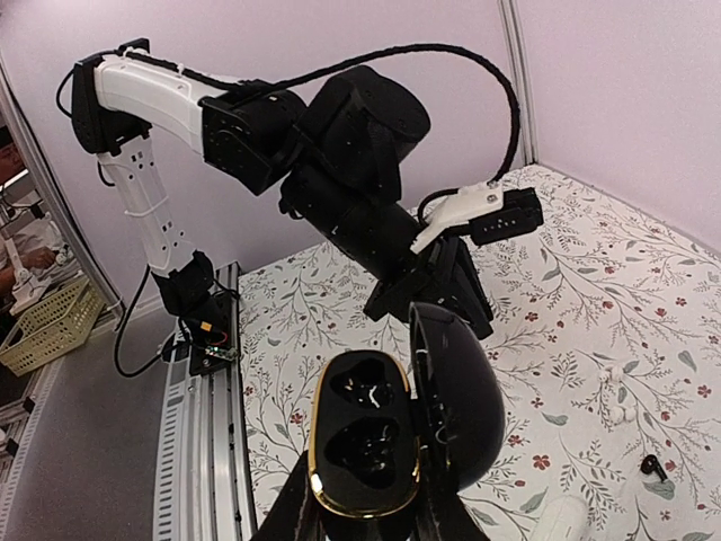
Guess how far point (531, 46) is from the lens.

67.6 centimeters

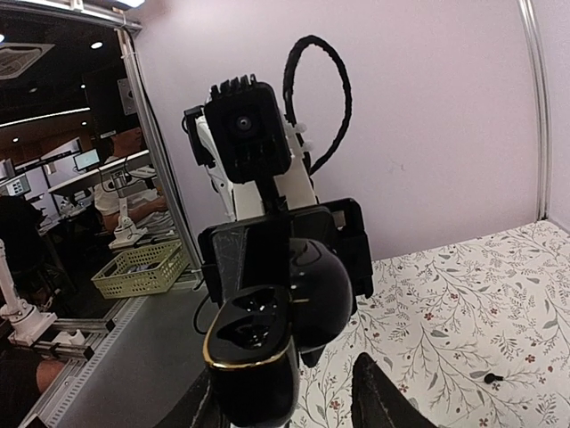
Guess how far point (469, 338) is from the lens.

41.2 centimeters

